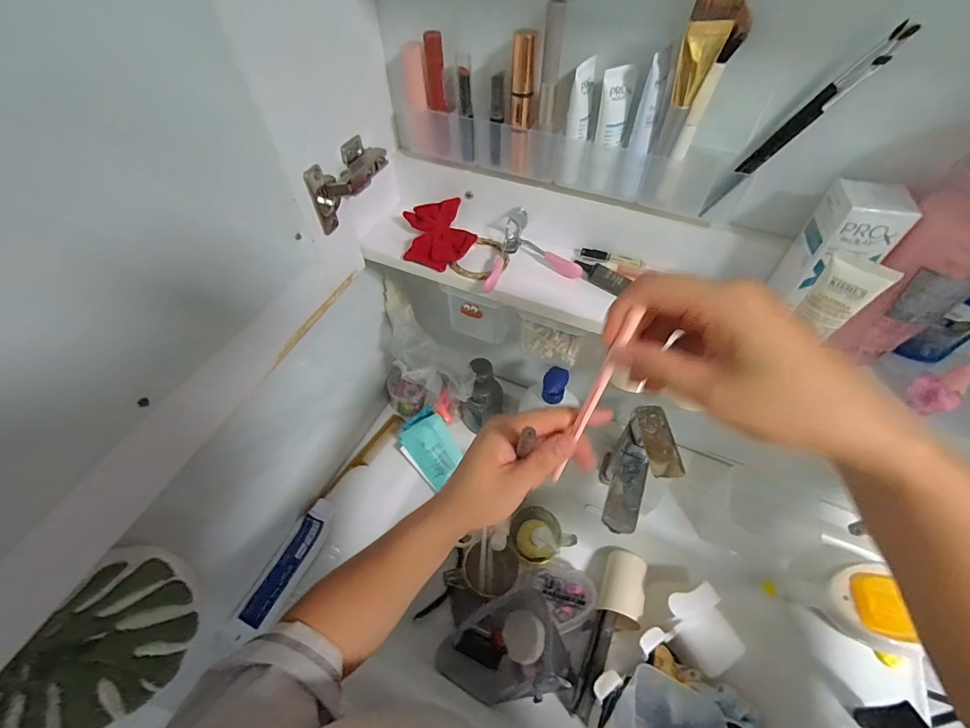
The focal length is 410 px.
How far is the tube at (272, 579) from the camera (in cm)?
57.6
